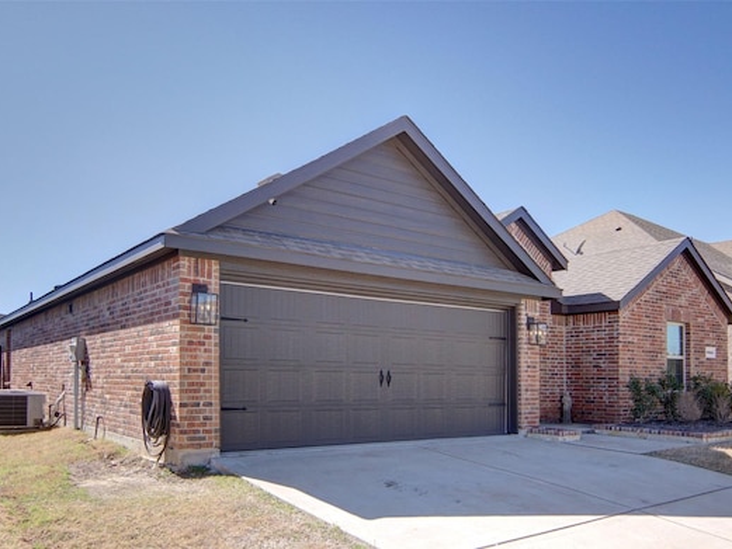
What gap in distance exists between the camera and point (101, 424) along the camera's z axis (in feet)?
32.0

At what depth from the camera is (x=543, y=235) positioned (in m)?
15.3

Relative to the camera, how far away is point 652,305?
14.3 metres

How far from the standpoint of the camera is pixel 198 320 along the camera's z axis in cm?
744

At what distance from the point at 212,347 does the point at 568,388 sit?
9.41 metres

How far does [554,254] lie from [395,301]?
23.6 feet

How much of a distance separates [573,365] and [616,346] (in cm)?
118

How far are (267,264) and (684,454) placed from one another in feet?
22.7

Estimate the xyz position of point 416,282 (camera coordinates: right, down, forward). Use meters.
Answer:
(0.77, 0.13, 9.67)

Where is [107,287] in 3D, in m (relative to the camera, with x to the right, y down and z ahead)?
(-4.04, 0.20, 9.92)

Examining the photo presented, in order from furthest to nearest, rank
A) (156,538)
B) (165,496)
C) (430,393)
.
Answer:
(430,393)
(165,496)
(156,538)

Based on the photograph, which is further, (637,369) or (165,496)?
(637,369)

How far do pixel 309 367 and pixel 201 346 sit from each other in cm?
172

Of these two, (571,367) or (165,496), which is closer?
(165,496)

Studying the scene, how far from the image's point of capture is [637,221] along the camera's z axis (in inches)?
1095

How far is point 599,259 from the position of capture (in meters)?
17.0

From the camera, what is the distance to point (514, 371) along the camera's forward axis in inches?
435

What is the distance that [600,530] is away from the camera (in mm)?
5538

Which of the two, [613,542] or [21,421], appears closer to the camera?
[613,542]

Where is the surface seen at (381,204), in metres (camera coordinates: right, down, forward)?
(0.24, -1.11, 9.95)

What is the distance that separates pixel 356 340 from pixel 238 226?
2382mm

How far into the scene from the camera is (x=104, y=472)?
24.6ft

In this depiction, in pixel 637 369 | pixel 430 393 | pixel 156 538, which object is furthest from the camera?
pixel 637 369
